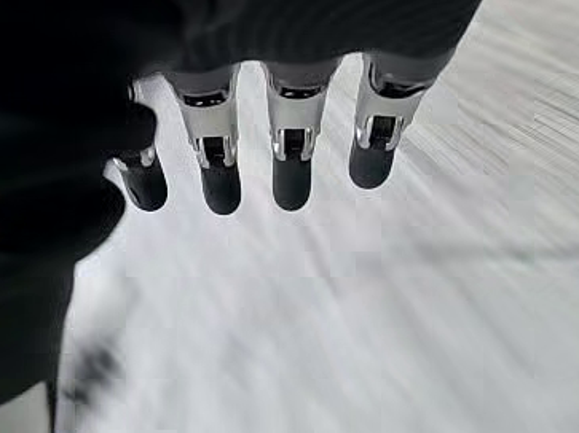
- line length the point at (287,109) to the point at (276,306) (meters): 0.623
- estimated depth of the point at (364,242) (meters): 0.714
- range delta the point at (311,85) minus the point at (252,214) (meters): -0.740
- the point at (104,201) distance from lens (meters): 0.063
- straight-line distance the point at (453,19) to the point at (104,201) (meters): 0.065
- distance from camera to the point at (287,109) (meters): 0.151
